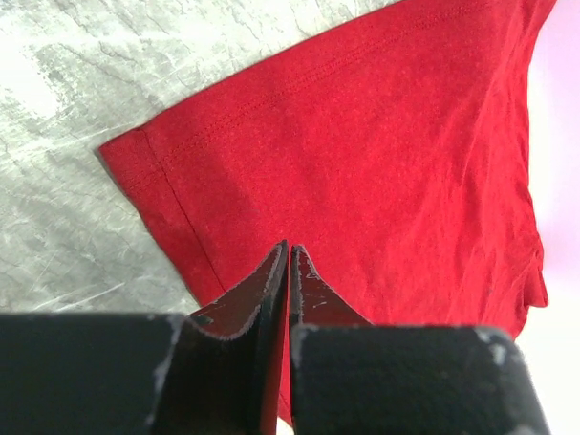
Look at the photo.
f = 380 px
Q1. What side-to-side motion aligns the claw with the red cloth at (370, 145)?
A1. That's 0.053 m to the right.

Q2. Looking down the gripper's axis, how far ahead of the tips is the red cloth at (370, 145)?
A2. About 0.130 m, forward only.

